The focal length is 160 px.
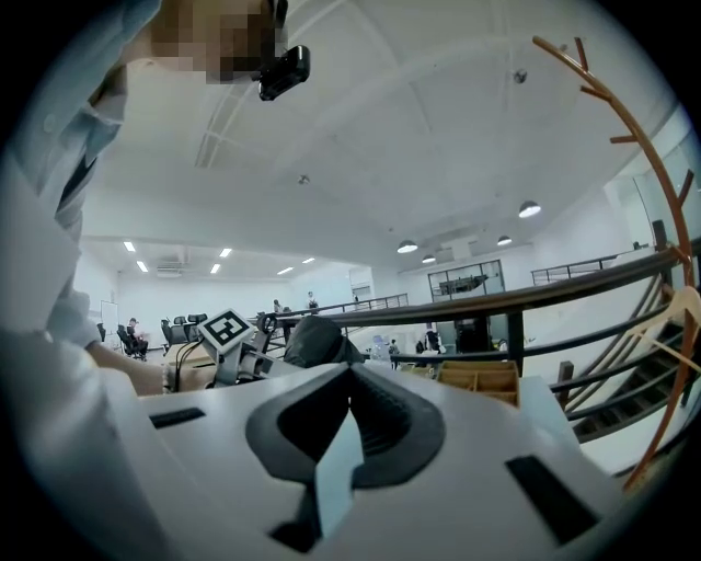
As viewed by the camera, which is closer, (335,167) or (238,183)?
(238,183)

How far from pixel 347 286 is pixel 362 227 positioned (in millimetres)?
2159

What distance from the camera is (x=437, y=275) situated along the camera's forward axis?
655.6 cm

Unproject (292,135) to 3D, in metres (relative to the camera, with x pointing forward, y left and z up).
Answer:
(1.930, 0.895, 2.228)

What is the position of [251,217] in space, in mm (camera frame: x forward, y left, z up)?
(2518, 1761, 1135)

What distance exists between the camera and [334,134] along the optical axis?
214.1cm

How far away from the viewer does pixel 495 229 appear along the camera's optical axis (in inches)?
193.65

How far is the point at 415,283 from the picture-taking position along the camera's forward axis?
6748 millimetres

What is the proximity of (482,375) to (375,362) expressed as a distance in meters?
0.308

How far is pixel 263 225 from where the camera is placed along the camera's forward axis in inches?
106.38

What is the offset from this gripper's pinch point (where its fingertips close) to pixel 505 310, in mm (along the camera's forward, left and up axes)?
(345, -544, -46)

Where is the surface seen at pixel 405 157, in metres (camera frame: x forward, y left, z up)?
(2.741, -1.068, 2.494)

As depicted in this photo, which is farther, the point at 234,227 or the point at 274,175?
the point at 274,175

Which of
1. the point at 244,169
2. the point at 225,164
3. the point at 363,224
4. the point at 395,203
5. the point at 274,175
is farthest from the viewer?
the point at 363,224

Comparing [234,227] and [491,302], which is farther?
[234,227]

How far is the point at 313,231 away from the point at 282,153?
1.708 meters

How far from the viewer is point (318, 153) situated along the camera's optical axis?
2474mm

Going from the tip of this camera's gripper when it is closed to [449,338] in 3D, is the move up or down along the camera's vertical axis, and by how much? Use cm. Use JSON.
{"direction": "down", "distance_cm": 264.8}

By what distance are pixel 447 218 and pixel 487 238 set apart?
200.0 centimetres

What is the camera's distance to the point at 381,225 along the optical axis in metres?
5.384

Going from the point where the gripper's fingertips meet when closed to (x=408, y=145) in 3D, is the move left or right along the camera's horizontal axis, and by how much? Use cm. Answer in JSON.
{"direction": "right", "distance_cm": 104.2}

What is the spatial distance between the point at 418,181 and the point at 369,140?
5.544ft

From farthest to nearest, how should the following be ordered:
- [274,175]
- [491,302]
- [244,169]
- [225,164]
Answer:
[274,175] → [244,169] → [225,164] → [491,302]

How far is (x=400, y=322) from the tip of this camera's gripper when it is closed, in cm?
64.5

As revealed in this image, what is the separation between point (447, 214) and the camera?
4.797 m

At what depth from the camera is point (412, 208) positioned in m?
4.520

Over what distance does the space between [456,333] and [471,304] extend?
8.042 metres
